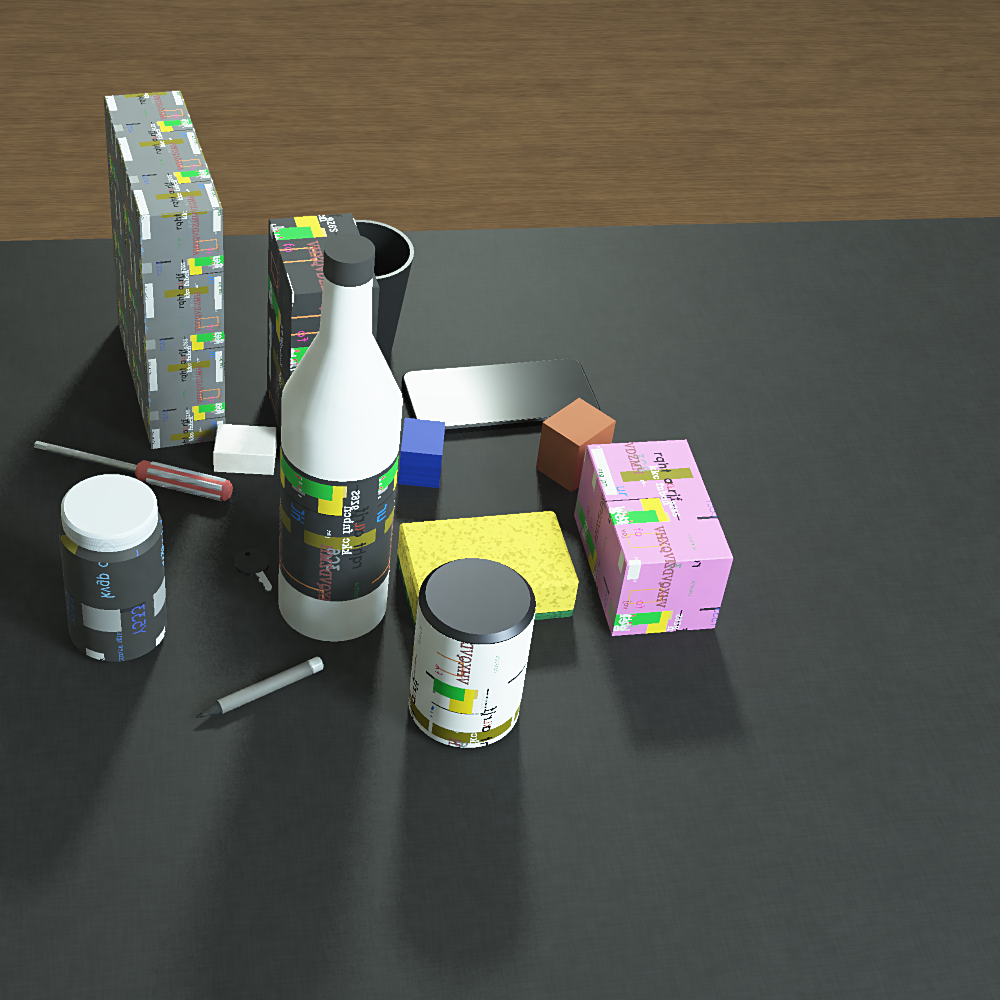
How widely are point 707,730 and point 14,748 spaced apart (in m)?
0.45

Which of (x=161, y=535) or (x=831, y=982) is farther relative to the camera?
(x=161, y=535)

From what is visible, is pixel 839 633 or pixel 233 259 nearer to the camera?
pixel 839 633

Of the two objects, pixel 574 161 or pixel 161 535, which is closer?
pixel 161 535

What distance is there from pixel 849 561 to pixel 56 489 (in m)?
0.59

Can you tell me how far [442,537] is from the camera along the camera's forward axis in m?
1.24

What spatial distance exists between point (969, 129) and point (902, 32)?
392 millimetres

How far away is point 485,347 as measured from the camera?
145.5 cm

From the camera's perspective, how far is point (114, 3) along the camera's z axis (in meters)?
3.54

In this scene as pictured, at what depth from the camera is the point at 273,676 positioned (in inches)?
45.72

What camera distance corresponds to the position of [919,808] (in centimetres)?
114.5

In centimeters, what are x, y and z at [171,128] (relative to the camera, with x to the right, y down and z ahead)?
(-23.7, -26.9, 126.3)

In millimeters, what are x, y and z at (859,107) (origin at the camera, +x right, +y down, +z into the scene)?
(725, -792, 3525)

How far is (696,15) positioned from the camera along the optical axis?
3.75m

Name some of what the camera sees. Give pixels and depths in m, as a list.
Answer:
- jar (113,567): 1.101 m
- phone (496,394): 1.399 m

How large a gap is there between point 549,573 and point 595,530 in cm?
5.8

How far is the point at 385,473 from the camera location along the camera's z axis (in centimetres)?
111.5

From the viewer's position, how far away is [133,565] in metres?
1.11
